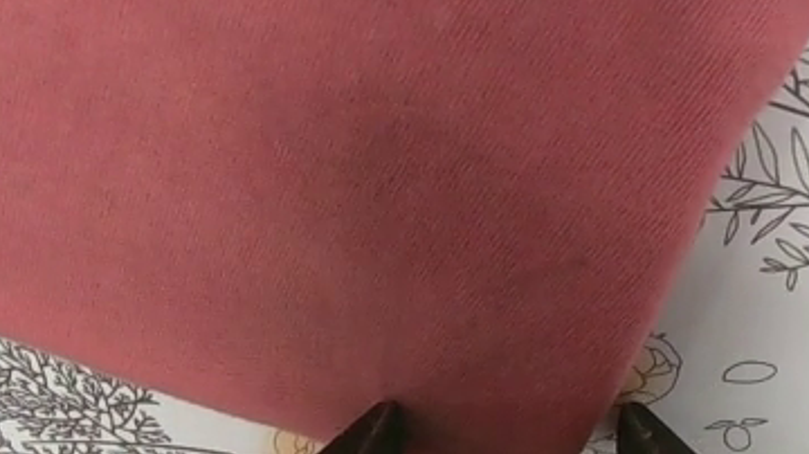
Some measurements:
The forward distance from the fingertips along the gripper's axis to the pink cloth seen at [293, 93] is 1.3 cm.
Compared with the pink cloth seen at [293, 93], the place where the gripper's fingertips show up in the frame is lower.
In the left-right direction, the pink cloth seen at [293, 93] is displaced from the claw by 2.7 cm to the left.
